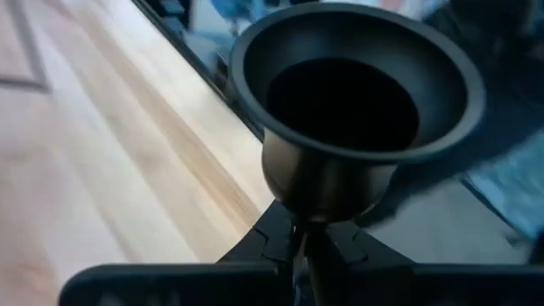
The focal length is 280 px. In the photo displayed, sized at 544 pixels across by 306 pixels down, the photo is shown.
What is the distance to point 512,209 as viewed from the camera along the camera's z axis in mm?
1732

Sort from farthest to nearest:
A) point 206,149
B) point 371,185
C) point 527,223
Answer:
point 527,223
point 206,149
point 371,185

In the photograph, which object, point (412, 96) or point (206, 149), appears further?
point (206, 149)

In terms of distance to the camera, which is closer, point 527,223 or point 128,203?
point 128,203

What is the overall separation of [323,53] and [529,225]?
2.262 m

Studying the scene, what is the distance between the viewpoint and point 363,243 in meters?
0.067

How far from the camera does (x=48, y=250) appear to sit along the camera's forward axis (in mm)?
213

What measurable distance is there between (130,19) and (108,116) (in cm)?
19.9

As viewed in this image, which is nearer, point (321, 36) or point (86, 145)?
point (321, 36)

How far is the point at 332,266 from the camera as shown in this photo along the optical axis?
0.220 ft

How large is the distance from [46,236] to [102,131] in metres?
0.114

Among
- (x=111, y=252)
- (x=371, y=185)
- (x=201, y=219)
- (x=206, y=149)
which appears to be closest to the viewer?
(x=371, y=185)

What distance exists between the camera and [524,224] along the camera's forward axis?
169.8 cm

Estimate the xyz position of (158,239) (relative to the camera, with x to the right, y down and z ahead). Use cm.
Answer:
(-9.9, 7.5, 24.4)

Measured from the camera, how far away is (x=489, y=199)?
181.6 cm

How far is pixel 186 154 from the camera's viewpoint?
0.307 metres

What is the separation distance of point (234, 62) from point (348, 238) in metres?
0.049

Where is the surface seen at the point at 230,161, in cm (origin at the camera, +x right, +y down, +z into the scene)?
(-4.7, 1.0, 32.1)

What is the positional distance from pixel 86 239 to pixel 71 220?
0.022 metres

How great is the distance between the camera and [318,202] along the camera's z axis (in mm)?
70

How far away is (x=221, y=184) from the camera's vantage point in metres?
0.299

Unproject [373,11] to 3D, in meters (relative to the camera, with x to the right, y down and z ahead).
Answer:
(0.028, -0.039, 0.078)
